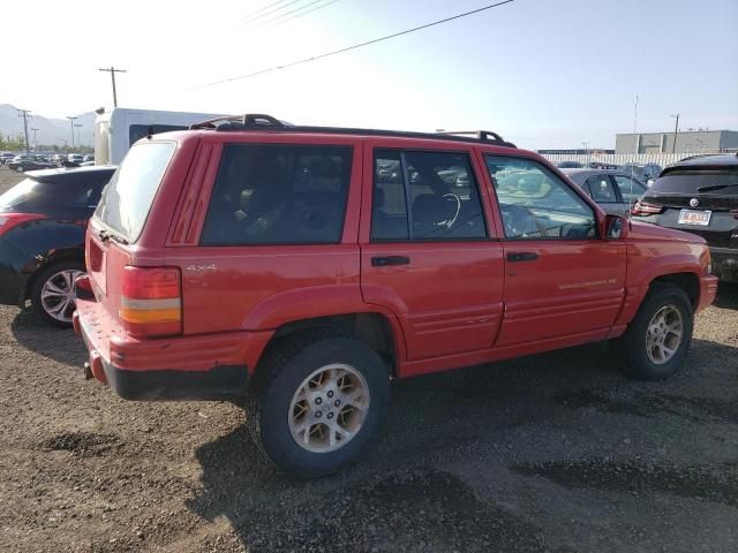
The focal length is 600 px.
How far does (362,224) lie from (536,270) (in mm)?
1337

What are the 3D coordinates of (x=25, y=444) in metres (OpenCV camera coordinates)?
(-2.09, 1.02, 3.64)

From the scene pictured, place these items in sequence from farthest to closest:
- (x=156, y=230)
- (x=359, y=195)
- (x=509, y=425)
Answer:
1. (x=509, y=425)
2. (x=359, y=195)
3. (x=156, y=230)

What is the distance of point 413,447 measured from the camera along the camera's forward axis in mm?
3695

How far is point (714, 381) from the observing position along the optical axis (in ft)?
16.0

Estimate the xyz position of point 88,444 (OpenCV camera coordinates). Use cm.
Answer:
(-172, 103, 366)

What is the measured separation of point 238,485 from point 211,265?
1.26 metres

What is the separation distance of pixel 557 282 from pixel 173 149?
259 cm

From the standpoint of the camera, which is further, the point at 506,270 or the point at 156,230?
the point at 506,270

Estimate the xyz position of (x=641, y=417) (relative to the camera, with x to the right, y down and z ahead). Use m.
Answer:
(1.92, 0.99, 4.20)

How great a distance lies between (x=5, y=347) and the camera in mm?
5434

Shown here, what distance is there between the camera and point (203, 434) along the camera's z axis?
12.5 feet

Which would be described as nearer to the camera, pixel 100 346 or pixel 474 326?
pixel 100 346

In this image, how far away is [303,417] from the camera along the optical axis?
10.8 ft

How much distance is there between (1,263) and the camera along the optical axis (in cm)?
566

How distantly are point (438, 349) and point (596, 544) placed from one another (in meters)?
1.35

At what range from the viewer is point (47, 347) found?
17.9 feet

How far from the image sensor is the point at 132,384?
282 centimetres

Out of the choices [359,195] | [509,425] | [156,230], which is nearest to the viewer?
[156,230]

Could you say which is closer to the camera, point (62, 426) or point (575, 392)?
point (62, 426)

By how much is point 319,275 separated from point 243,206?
0.52 m

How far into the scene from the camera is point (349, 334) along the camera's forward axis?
3367 mm

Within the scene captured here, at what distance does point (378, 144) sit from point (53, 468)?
2.60m
